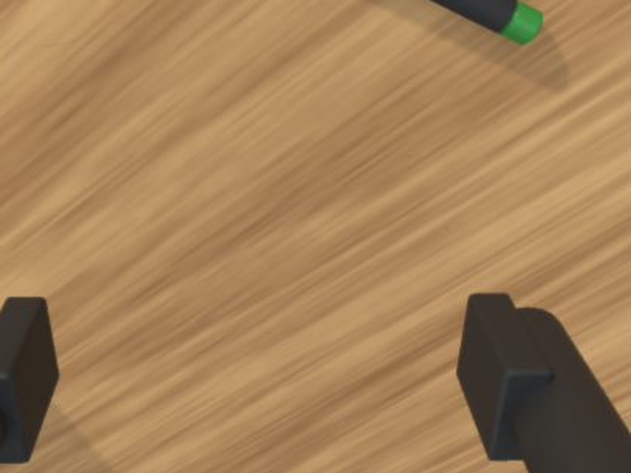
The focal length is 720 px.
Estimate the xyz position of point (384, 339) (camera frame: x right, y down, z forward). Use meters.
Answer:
(0.024, 0.036, 0.256)

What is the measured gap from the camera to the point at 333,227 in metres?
0.235

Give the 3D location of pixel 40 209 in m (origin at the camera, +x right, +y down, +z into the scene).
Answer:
(-0.090, -0.009, 0.229)

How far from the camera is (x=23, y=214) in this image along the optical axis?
9.02 inches

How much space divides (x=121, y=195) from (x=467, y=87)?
0.112 metres

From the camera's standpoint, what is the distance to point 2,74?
0.208m

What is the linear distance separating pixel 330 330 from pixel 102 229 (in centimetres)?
8.6

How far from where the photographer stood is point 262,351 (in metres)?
0.257

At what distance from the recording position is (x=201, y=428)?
273 mm

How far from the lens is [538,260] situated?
0.798ft

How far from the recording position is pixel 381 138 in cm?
22.2

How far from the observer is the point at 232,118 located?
0.712ft

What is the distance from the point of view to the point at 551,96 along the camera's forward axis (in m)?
0.218

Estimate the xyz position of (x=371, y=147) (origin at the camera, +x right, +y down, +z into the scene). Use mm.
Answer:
(17, -27, 223)
